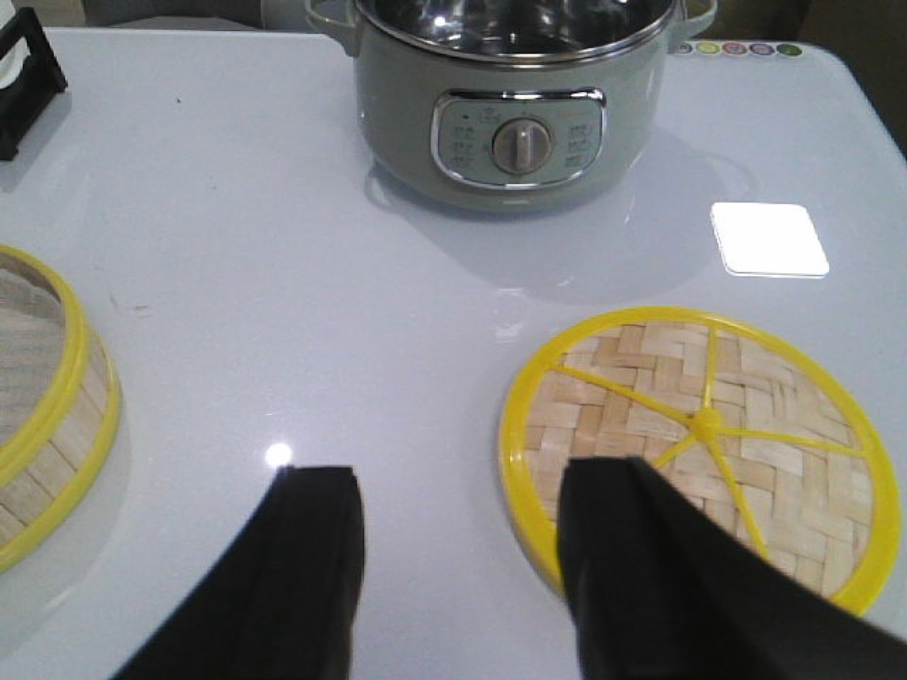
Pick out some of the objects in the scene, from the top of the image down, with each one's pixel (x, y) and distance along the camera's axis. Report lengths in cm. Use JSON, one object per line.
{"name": "black plastic object", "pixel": [40, 78], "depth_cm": 64.7}
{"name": "gray electric cooking pot", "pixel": [489, 105], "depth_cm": 46.2}
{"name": "woven bamboo steamer lid", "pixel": [60, 393], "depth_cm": 37.1}
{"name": "woven bamboo steamer lid", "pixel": [750, 429], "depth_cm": 38.8}
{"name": "black plastic object", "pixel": [655, 590], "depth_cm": 8.4}
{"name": "black plastic object", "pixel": [281, 602], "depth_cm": 8.0}

